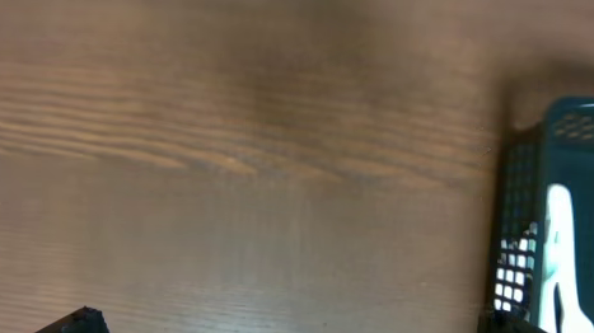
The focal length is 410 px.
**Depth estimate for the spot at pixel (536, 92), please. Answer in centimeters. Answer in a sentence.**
The distance between the camera and the spot at pixel (536, 92) comes out to 37.5 centimetres.

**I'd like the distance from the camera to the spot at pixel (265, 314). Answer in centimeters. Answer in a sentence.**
From the look of it, the spot at pixel (265, 314) is 33.8 centimetres from the camera.

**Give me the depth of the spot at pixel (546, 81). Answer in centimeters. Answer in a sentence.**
From the lens, the spot at pixel (546, 81) is about 37.7 centimetres away.

